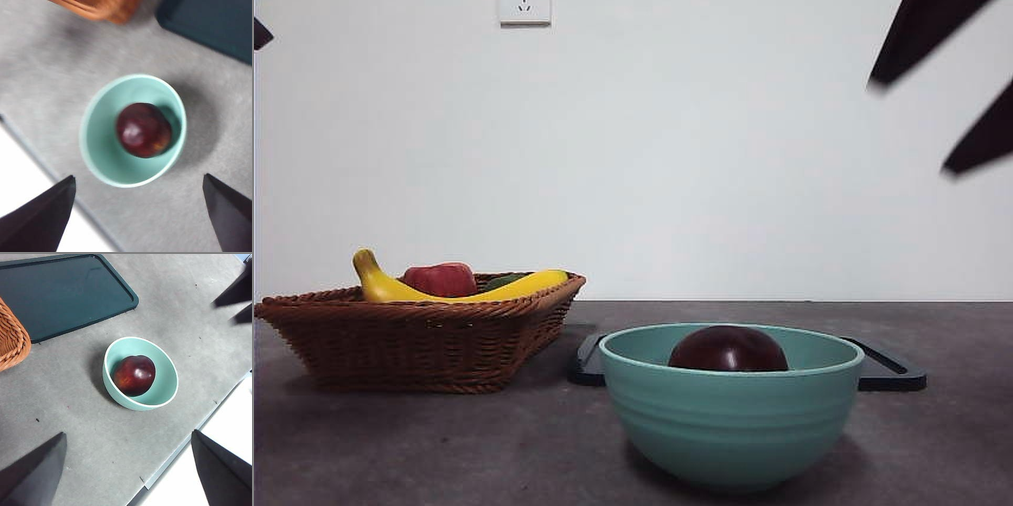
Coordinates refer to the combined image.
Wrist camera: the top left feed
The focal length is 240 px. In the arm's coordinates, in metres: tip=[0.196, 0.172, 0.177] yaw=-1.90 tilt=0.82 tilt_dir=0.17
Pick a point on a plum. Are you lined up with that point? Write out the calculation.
Plum: pixel (144, 130)
Spot straight below the gripper: (204, 195)
Error right in the picture ≈ -0.038 m
Error up in the picture ≈ 0.059 m
Picture right, in the arm's axes = (cos(yaw), sin(yaw)) = (cos(-1.90), sin(-1.90)) = (-0.323, -0.946)
Picture up, in the arm's axes = (-sin(yaw), cos(yaw)) = (0.946, -0.323)
Move = error right × picture right + error up × picture up = -0.038 × (-0.323, -0.946) + 0.059 × (0.946, -0.323) = (0.068, 0.017) m
Target = tip + move = (0.196, 0.172) + (0.068, 0.017) = (0.264, 0.189) m
Length of the move = √(0.068² + 0.017²) = 0.070 m
Lined up (within 0.02 m)? 0.070 ≥ 0.02, so no
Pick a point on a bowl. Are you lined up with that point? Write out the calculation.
Bowl: pixel (97, 153)
Spot straight below the gripper: (204, 195)
Error right in the picture ≈ -0.104 m
Error up in the picture ≈ 0.046 m
Picture right, in the arm's axes = (cos(yaw), sin(yaw)) = (cos(-1.90), sin(-1.90)) = (-0.323, -0.946)
Picture up, in the arm's axes = (-sin(yaw), cos(yaw)) = (0.946, -0.323)
Move = error right × picture right + error up × picture up = -0.104 × (-0.323, -0.946) + 0.046 × (0.946, -0.323) = (0.077, 0.084) m
Target = tip + move = (0.196, 0.172) + (0.077, 0.084) = (0.273, 0.256) m
Length of the move = √(0.077² + 0.084²) = 0.114 m
Lined up (within 0.02 m)? 0.114 ≥ 0.02, so no
